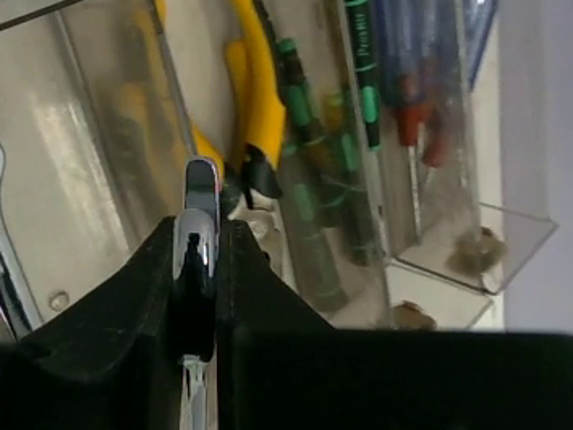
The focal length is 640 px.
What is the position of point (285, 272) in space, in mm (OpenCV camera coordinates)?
(-1, 29, 328)

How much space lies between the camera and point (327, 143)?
312 millimetres

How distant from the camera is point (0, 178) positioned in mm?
209

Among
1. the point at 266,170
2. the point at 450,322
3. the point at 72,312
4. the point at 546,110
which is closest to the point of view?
the point at 72,312

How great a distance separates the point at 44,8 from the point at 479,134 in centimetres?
35.4

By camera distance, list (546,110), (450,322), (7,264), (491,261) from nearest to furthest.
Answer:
(7,264), (450,322), (491,261), (546,110)

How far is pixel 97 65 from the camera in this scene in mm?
215

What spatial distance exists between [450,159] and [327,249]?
87 mm

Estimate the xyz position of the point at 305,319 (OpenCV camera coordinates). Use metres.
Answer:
(0.002, 0.014, 0.089)

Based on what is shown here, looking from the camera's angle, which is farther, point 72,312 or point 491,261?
point 491,261

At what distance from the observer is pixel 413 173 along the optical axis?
37.2 cm

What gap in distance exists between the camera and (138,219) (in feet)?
0.819

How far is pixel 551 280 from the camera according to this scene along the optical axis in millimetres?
503

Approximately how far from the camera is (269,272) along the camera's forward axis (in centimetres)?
10.9

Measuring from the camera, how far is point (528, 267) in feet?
1.682

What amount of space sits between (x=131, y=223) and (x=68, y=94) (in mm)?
59

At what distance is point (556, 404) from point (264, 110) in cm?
23.0

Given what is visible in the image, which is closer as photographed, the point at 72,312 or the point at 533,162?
the point at 72,312

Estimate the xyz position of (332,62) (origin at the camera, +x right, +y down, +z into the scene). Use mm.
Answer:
(23, -76, 312)

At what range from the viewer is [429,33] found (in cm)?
31.9

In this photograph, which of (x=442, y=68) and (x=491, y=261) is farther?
(x=491, y=261)

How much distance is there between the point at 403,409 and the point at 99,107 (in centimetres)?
21.3

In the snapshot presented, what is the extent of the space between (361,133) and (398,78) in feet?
0.131
